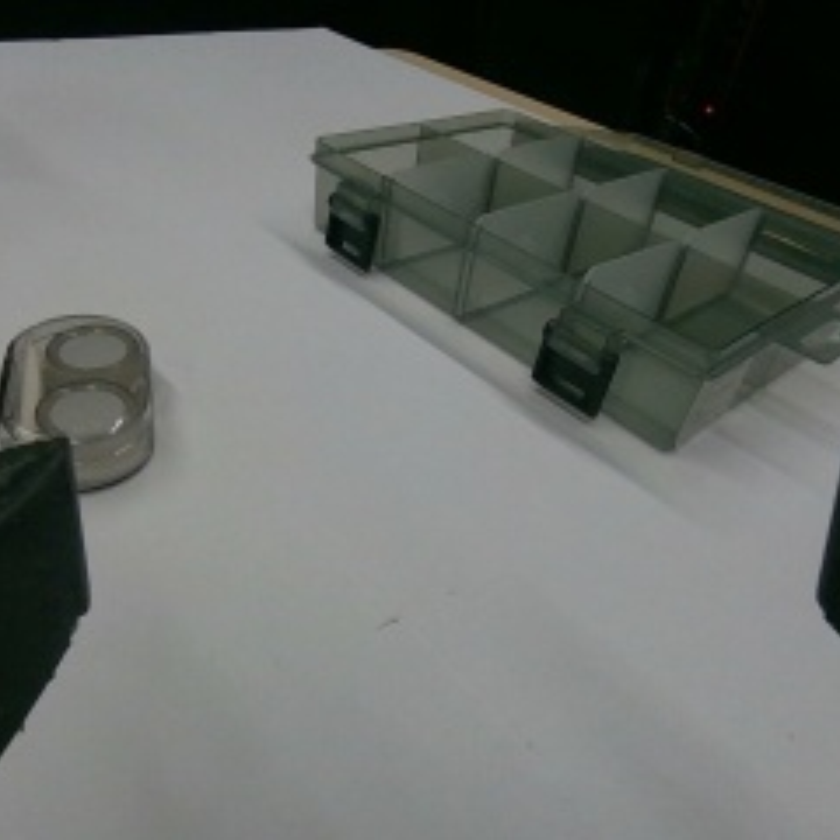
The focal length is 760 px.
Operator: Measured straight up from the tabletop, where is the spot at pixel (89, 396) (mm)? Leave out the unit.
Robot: 18
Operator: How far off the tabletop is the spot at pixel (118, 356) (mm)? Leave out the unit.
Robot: 18
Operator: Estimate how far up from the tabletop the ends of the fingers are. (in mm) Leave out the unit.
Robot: 78
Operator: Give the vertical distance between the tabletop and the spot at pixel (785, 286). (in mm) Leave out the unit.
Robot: 18
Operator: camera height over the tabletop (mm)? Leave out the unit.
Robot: 151
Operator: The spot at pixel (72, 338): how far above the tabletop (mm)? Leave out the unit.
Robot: 18
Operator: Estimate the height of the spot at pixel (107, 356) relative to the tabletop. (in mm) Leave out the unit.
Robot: 18
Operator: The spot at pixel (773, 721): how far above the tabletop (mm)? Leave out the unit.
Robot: 0
